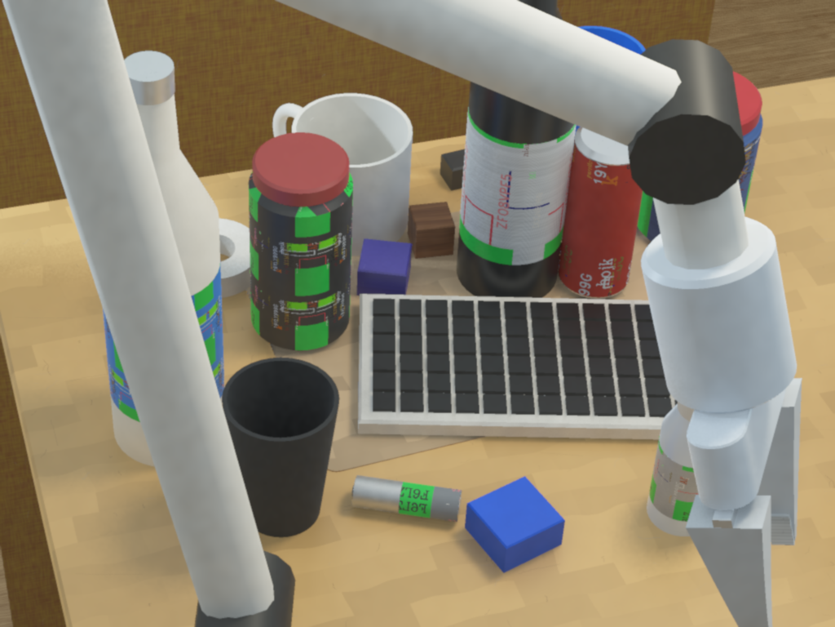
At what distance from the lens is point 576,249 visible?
56.09 inches

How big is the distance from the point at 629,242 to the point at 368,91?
528 mm

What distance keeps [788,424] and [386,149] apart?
0.530 metres

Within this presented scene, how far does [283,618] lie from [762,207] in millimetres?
619

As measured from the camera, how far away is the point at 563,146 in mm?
1358

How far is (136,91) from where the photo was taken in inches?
44.58

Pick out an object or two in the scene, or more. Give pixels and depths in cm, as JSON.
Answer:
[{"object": "block", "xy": [384, 268], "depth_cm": 143.0}, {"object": "can", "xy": [598, 218], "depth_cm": 139.7}]

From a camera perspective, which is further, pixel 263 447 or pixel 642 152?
pixel 263 447

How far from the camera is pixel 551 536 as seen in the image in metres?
1.265

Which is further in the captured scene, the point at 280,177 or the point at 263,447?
the point at 280,177

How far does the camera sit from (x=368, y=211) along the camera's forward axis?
145.0cm

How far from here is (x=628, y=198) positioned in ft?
4.555

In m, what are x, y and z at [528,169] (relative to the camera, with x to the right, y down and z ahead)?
(0.077, -0.099, 1.357)

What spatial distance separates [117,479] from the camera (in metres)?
1.305

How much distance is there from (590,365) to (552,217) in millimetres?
110

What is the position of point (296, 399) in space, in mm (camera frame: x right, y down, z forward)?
(-78, 55, 1265)

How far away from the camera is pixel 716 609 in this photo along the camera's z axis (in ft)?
4.089
